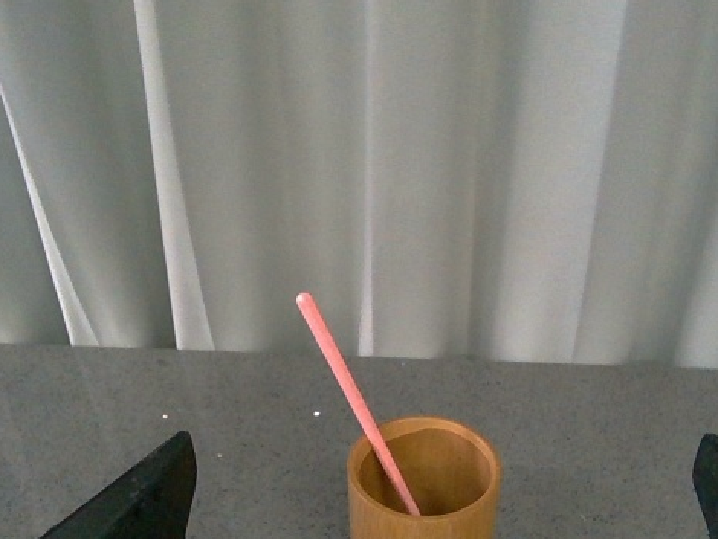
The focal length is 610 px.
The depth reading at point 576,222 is 550 mm.
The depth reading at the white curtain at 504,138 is 549 mm.
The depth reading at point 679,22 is 486 mm.
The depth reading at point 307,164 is 583 mm.
